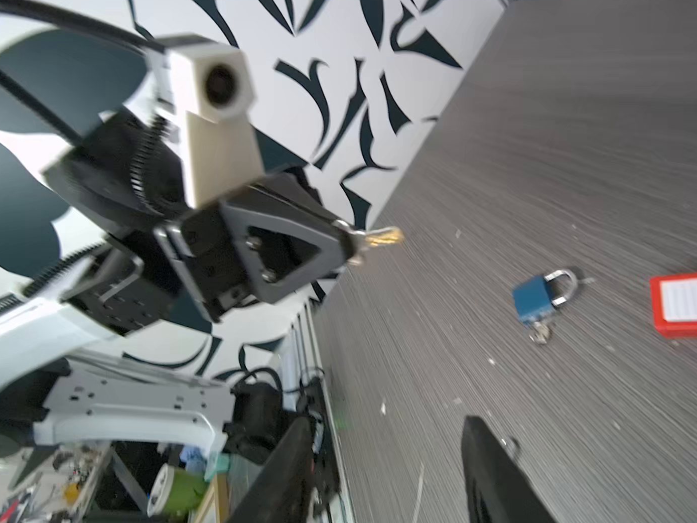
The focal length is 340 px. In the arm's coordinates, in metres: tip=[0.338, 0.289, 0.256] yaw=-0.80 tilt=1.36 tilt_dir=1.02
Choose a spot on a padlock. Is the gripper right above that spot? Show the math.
Padlock: pixel (536, 303)
Going straight down, the gripper lands at: (677, 518)
Offset right in the image ≈ -0.032 m
Offset up in the image ≈ 0.158 m
Image right, in the arm's axes = (cos(yaw), sin(yaw)) = (cos(-0.80), sin(-0.80)) = (0.697, -0.717)
Image up, in the arm's axes = (-sin(yaw), cos(yaw)) = (0.717, 0.697)
Move = offset right * image right + offset up * image up = -0.032 * (0.697, -0.717) + 0.158 * (0.717, 0.697) = (0.091, 0.133) m
New position = tip + move = (0.338, 0.289) + (0.091, 0.133) = (0.429, 0.422) m
Length of the move = sqrt(0.091^2 + 0.133^2) = 0.161 m
Lined up (within 0.02 m)? 0.161 >= 0.02, so no
